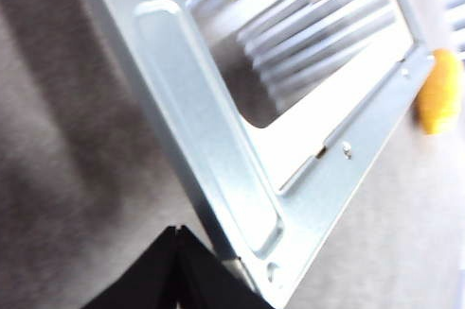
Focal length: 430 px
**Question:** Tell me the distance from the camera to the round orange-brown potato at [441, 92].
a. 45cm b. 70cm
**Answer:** a

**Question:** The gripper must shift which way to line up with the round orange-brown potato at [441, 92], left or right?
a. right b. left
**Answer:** a

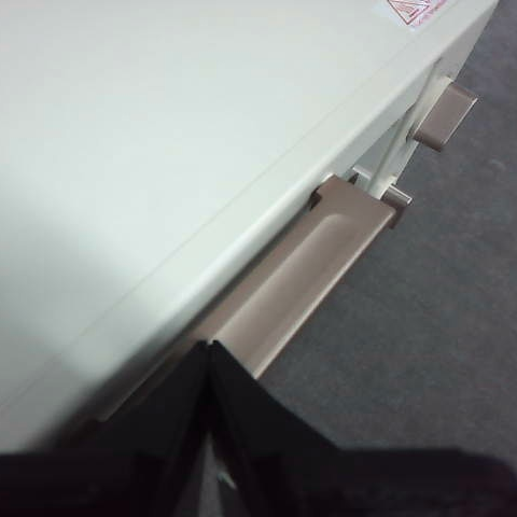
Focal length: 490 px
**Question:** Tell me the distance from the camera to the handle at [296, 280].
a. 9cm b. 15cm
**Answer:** b

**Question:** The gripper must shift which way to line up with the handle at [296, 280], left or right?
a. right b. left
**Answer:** a

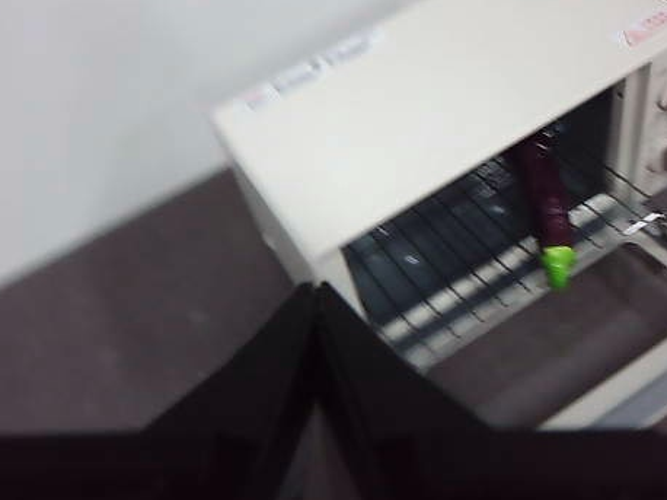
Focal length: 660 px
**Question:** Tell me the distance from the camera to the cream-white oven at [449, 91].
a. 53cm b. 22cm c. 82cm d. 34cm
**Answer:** a

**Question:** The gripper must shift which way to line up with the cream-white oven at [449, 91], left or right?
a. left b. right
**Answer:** b

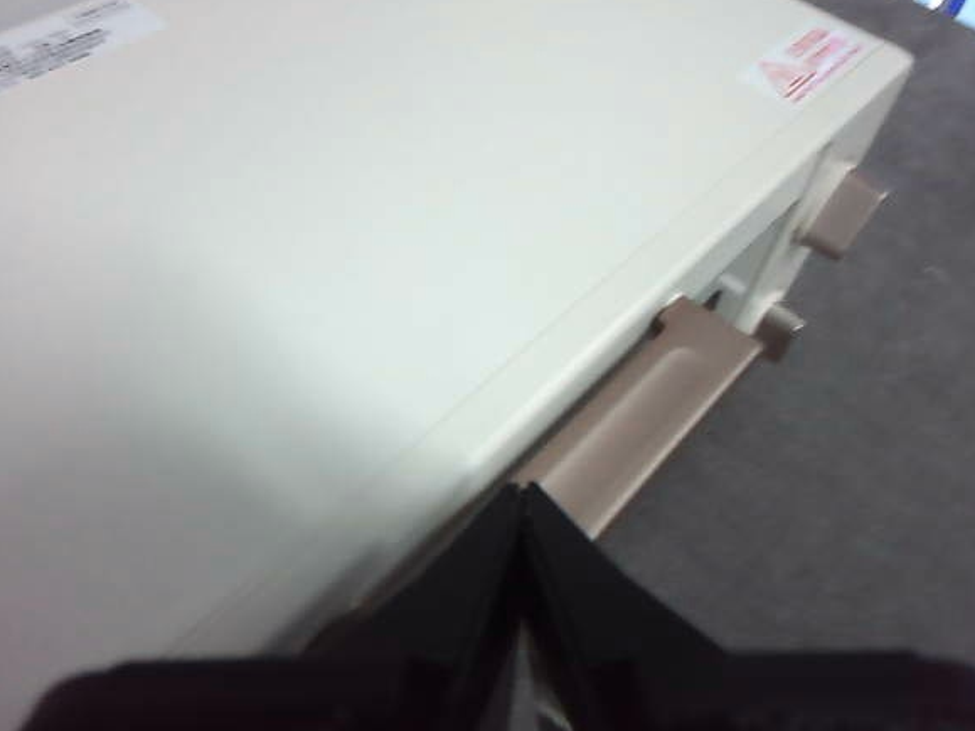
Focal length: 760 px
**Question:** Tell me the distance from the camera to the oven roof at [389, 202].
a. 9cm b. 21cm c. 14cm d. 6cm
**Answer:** b

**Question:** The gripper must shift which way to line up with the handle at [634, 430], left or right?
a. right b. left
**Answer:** a

